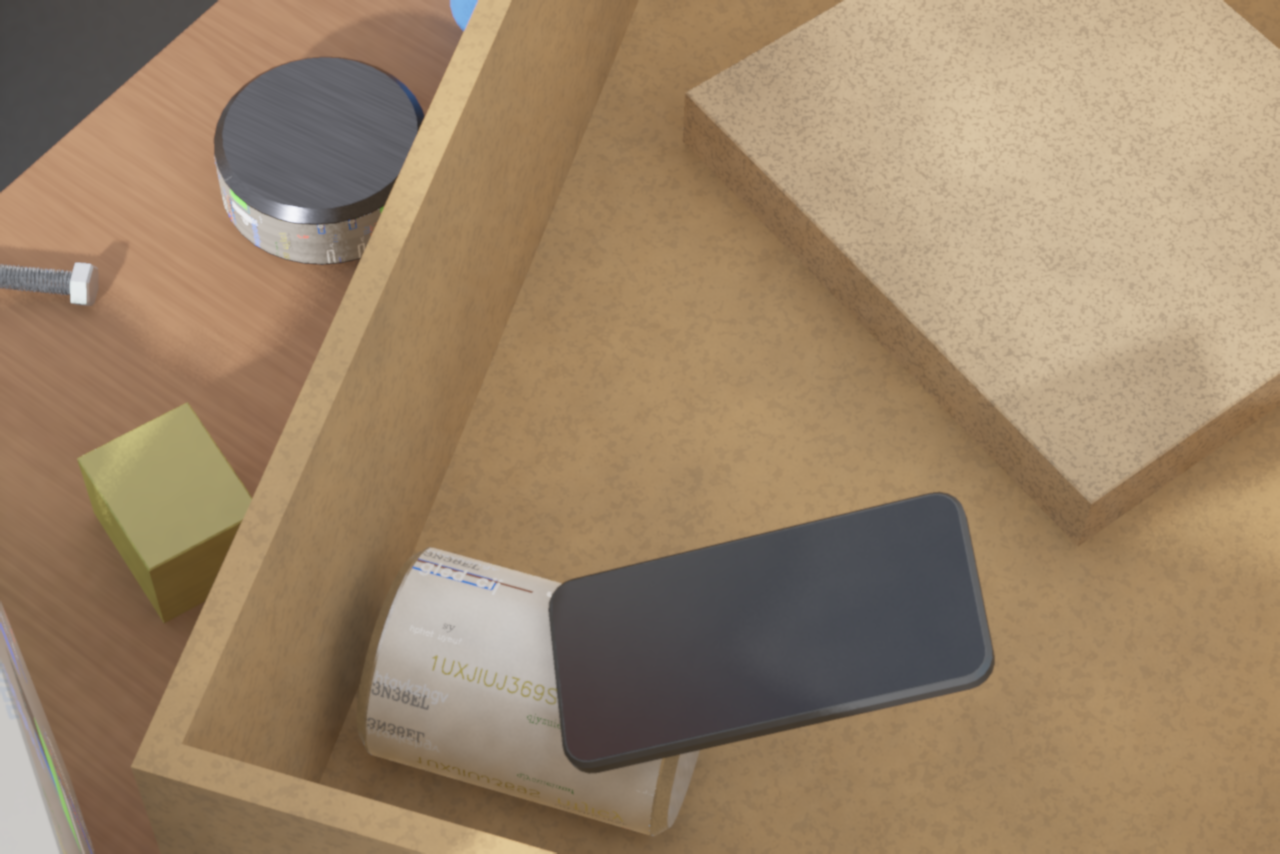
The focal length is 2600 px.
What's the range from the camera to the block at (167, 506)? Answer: 0.931 m.
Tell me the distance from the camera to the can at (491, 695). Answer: 0.859 m.
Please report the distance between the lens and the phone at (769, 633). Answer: 0.834 m.
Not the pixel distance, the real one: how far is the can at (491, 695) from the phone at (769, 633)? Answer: 0.096 m.
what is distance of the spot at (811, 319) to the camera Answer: 1.025 m.
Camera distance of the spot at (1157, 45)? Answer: 1.062 m.
